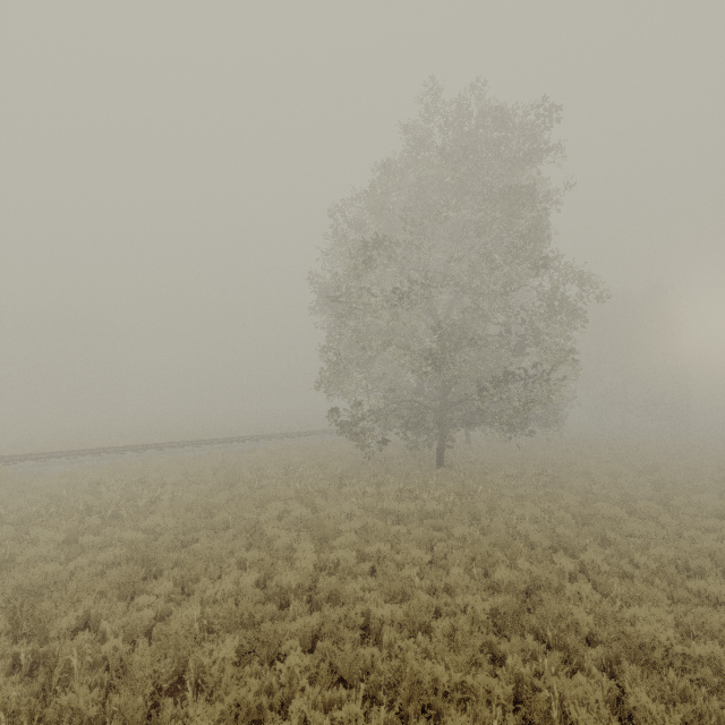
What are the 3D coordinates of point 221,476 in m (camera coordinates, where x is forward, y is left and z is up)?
(16.72, 6.50, -5.25)

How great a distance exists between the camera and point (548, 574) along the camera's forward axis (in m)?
7.29

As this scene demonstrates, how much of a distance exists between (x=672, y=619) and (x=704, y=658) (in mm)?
1078

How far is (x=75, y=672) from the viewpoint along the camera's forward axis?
4930 millimetres

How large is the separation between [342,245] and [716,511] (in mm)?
18579

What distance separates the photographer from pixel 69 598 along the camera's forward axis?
21.3 feet

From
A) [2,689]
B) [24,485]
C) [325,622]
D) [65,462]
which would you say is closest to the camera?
[2,689]

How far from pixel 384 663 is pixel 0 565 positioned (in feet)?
29.6

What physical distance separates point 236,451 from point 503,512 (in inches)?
708

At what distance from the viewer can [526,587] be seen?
7.45m

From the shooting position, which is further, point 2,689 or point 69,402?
point 69,402

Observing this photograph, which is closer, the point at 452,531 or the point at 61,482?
the point at 452,531

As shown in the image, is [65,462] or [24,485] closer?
[24,485]

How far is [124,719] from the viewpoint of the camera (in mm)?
4430

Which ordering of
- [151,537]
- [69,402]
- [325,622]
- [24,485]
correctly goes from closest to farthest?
1. [325,622]
2. [151,537]
3. [24,485]
4. [69,402]

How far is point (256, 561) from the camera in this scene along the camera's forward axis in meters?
8.48

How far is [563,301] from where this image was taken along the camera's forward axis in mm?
16188

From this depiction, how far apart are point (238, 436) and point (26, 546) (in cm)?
1872

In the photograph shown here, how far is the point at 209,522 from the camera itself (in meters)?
10.7

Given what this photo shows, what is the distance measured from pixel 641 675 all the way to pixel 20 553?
39.9 ft
